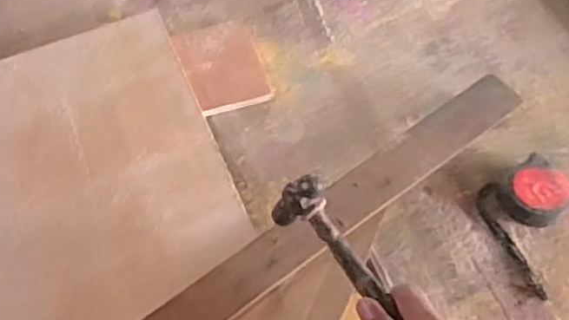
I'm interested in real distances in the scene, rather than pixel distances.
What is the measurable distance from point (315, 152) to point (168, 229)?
0.700ft

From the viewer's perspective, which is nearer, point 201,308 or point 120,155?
point 201,308

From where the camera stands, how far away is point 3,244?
2.197ft

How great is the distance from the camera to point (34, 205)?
69.7cm

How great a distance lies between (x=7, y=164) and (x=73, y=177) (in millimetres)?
88

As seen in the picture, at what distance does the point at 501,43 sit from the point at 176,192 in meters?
0.474

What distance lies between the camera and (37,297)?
25.36 inches

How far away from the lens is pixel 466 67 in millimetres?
862

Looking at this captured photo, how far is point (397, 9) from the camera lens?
0.914 meters

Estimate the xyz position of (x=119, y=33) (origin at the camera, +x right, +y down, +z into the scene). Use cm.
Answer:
(-22.8, -17.5, 84.5)

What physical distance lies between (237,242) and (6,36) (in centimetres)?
49.5

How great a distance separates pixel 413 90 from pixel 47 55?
490 mm

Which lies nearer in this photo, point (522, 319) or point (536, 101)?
point (522, 319)

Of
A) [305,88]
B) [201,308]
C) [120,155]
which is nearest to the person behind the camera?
[201,308]

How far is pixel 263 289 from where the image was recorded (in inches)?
25.55

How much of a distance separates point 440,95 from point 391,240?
21.9 centimetres

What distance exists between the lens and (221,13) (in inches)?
35.54

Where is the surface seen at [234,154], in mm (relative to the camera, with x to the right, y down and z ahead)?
(-63, -7, 780)

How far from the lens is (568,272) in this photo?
72.1cm

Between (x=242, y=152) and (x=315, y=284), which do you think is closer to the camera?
(x=315, y=284)

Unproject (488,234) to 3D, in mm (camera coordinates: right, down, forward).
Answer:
(218, 80, 740)

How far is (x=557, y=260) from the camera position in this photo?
0.728 metres

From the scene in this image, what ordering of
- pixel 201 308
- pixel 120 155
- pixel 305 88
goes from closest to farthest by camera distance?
pixel 201 308
pixel 120 155
pixel 305 88
